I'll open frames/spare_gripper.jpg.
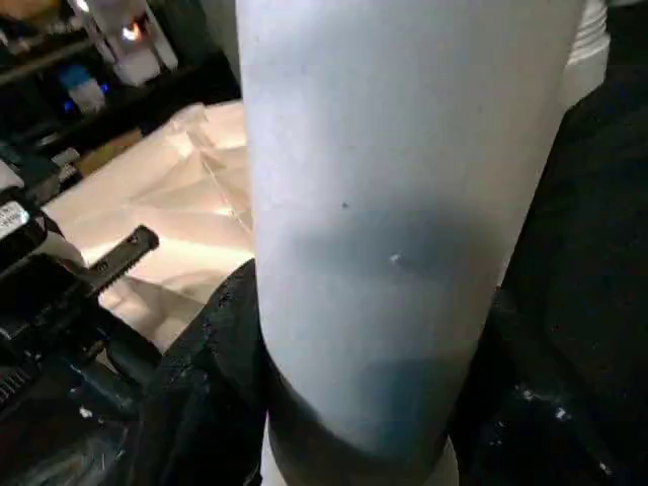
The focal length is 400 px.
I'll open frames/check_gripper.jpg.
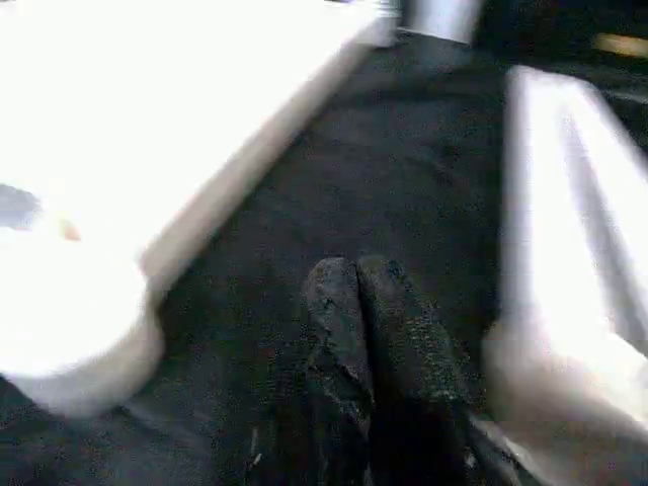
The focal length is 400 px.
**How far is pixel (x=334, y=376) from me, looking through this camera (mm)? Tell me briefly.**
Close to 79 mm.

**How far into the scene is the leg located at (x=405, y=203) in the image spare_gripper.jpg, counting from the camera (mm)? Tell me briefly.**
Estimated at 49 mm.

